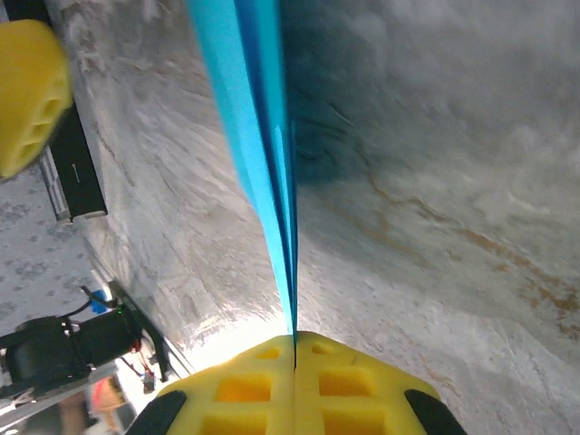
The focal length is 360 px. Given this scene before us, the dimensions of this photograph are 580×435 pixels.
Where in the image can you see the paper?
(258, 136)

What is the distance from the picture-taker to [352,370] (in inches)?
2.81

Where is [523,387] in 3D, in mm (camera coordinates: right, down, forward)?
(62, 45, 94)

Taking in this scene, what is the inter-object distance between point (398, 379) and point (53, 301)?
0.813m

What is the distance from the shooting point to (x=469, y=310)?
0.100 meters

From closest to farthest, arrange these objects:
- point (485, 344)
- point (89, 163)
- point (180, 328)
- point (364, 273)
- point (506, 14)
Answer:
point (506, 14)
point (485, 344)
point (364, 273)
point (180, 328)
point (89, 163)

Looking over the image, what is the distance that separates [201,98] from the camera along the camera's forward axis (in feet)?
0.614

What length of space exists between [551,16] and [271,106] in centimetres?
7.0

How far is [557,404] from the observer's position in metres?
0.088

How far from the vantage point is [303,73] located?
12.6cm

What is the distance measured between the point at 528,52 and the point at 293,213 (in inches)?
2.58

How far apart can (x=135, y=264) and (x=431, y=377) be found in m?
0.368

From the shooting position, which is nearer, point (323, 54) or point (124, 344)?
point (323, 54)

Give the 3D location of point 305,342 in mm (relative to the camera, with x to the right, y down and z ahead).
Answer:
(3, 30, 84)

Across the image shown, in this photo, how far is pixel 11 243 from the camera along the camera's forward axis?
0.632 meters

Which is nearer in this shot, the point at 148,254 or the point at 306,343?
the point at 306,343

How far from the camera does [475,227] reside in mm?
93

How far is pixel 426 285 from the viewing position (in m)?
0.109
